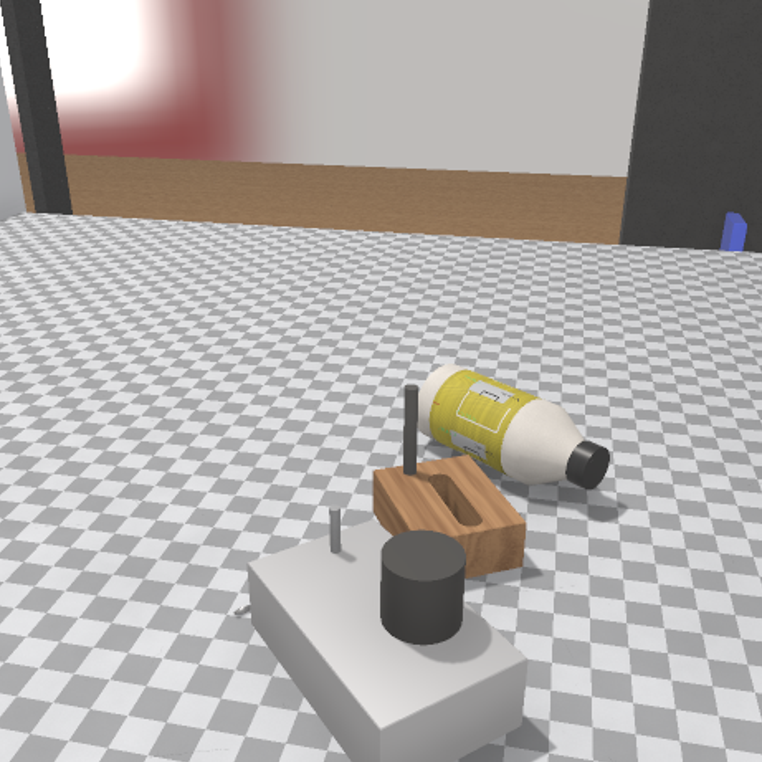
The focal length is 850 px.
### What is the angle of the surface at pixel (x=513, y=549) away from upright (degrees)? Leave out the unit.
0

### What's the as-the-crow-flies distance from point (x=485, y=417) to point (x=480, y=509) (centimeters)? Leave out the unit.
9.4

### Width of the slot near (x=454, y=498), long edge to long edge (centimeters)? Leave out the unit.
1.5

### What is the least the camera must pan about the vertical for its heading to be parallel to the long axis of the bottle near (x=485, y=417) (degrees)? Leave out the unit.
43

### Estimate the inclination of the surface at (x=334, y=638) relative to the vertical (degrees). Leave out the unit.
90

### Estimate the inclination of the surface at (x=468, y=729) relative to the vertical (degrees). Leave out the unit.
0

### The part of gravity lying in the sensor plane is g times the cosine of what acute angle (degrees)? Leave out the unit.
24

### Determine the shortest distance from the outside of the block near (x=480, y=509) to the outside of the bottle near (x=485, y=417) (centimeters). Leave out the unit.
2.1

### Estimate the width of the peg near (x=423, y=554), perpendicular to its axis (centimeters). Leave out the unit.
3.9

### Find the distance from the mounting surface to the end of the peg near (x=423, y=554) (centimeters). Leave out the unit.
3.6

